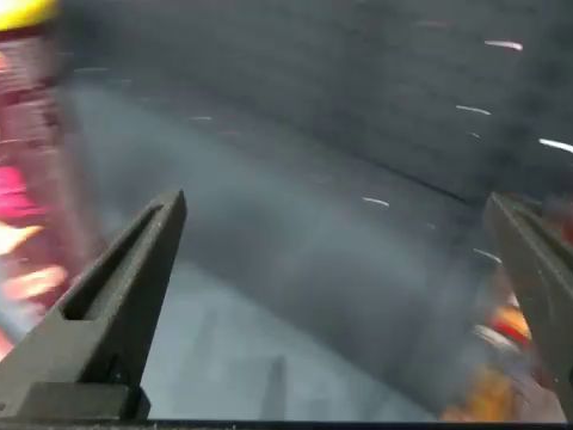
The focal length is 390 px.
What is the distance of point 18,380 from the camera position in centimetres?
6.5

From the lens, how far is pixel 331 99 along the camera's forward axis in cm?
36.0

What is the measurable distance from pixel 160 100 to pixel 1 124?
1.005 feet

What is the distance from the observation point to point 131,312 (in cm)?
8.6

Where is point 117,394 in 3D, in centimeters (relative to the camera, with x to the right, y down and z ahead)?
(-2.6, 2.8, 6.3)

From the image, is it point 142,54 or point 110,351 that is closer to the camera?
point 110,351

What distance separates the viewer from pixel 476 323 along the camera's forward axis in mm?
327

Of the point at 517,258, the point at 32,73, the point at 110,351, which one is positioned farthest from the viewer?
the point at 32,73

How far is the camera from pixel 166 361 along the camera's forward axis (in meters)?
0.282

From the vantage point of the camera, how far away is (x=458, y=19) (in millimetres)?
269

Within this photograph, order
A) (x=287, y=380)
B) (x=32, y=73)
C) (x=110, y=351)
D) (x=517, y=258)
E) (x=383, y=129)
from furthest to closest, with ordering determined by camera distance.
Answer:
(x=383, y=129), (x=287, y=380), (x=32, y=73), (x=517, y=258), (x=110, y=351)

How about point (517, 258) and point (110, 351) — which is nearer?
point (110, 351)

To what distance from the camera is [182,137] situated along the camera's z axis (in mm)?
487

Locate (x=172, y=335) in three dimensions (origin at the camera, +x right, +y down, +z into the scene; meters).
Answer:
(-0.085, 0.090, 0.297)

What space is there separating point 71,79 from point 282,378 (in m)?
0.522

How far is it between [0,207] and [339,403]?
9.46 inches

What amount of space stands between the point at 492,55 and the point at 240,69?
9.42 inches

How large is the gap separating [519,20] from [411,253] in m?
0.219

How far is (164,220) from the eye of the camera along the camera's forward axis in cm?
10.6

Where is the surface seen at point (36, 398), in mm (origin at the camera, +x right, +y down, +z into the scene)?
(-38, 28, 62)

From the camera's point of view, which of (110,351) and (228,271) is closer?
(110,351)

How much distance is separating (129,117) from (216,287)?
11.64 inches

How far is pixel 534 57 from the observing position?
25.5 centimetres
